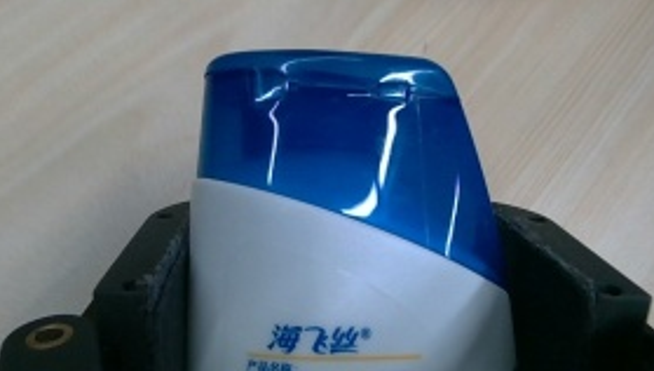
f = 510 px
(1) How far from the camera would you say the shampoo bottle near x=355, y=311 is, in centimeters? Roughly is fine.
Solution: 7 centimeters.
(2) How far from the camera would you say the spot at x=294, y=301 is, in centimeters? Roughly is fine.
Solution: 7 centimeters.
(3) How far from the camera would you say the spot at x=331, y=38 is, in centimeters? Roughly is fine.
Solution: 18 centimeters.
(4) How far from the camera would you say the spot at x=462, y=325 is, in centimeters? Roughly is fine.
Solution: 8 centimeters.
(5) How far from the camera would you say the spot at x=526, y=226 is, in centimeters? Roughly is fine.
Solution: 9 centimeters.
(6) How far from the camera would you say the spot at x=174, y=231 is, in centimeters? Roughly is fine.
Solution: 9 centimeters.
